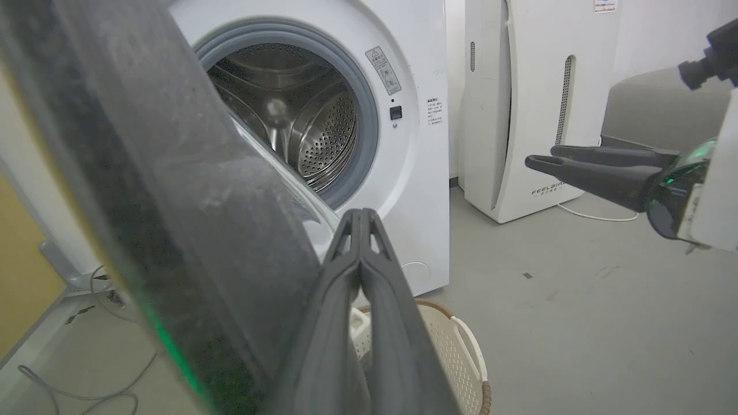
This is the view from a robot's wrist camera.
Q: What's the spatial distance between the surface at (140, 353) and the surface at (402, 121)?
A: Looks like 0.876m.
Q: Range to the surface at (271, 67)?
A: The camera is 0.717m from the surface at (271, 67).
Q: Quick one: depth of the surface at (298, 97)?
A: Somewhere near 0.796m.
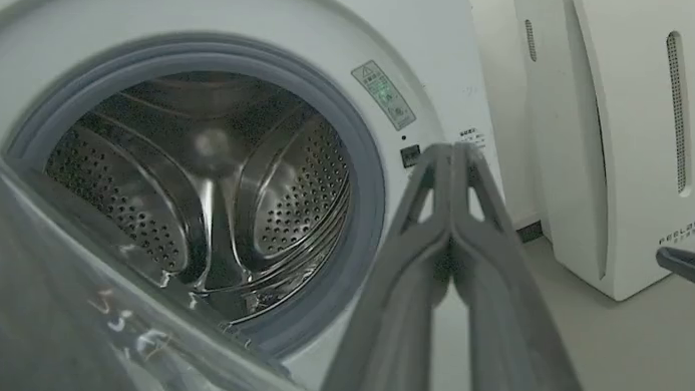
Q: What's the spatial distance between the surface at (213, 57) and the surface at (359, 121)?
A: Looks like 0.147m.
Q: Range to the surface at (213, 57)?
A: The camera is 0.459m from the surface at (213, 57).
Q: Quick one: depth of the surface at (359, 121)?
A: Somewhere near 0.509m.
